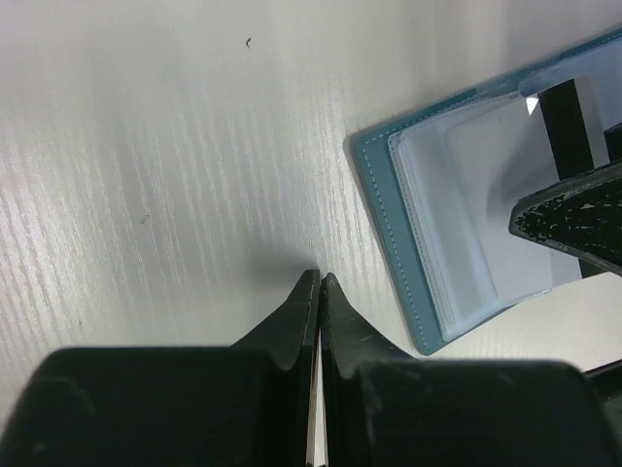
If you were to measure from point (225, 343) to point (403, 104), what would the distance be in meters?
0.115

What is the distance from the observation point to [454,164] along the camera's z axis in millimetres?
154

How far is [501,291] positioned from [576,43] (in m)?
0.114

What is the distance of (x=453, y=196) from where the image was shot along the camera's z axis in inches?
6.20

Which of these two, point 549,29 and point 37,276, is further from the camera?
point 549,29

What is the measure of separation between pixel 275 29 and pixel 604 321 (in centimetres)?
22.9

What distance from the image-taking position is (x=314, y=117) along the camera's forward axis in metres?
0.138

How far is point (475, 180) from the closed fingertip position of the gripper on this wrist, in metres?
0.077

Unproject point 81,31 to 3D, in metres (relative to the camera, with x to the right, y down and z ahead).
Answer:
(-0.069, -0.060, 0.111)

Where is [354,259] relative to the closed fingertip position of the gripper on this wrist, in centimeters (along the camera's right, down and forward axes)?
(1.5, -0.9, 0.6)

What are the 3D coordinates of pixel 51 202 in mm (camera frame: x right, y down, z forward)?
(-83, -10, 119)

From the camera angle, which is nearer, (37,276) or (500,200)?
(37,276)

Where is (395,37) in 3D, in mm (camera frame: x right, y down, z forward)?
(29, -73, 140)

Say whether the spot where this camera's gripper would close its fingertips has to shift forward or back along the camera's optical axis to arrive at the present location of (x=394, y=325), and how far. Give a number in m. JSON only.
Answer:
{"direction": "forward", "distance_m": 0.019}

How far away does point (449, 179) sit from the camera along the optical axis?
0.155m

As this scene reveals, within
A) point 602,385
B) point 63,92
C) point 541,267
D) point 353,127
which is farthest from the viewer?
point 602,385

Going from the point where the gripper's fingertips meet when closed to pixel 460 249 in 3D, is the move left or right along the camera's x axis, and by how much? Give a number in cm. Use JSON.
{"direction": "right", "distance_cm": 6.2}

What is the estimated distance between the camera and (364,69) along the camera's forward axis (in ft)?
0.457

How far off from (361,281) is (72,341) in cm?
10.8

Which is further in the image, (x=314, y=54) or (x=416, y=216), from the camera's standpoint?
(x=416, y=216)

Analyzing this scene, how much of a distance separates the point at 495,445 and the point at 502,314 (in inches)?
7.05

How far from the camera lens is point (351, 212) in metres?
0.150

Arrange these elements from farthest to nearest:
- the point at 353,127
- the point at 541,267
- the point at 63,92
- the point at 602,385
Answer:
the point at 602,385, the point at 541,267, the point at 353,127, the point at 63,92

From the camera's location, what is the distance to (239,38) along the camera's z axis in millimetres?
124

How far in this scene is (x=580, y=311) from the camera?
203 millimetres

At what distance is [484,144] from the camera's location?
150mm

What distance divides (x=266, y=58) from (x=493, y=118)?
90 millimetres
